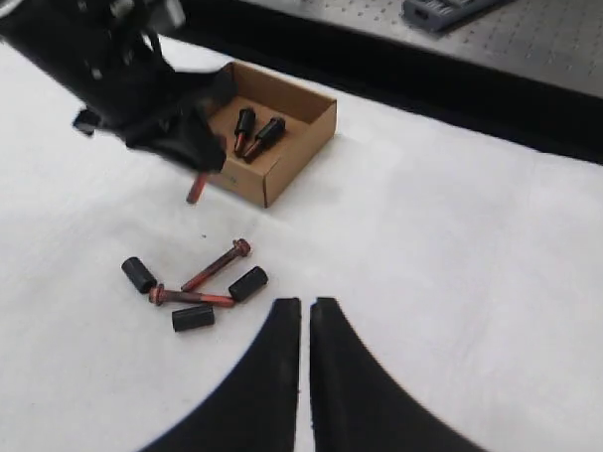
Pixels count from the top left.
viewer distance to the spot at pixel <281, 123>:
55.9 centimetres
depth at the spot at pixel <108, 257>:
46.6 centimetres
distance the spot at pixel <495, 201> to the spot at pixel <207, 31>:
50.3 centimetres
dist the spot at pixel <415, 255> to the spot at pixel <365, 138>:
16.8 centimetres
more distant: the spot at pixel <365, 138> or the spot at pixel <207, 31>:
the spot at pixel <207, 31>
Distance (the spot at pixel <346, 286>, the spot at pixel <281, 123>):
21.7 centimetres
the spot at pixel <415, 255> distance to camera:
46.6 centimetres
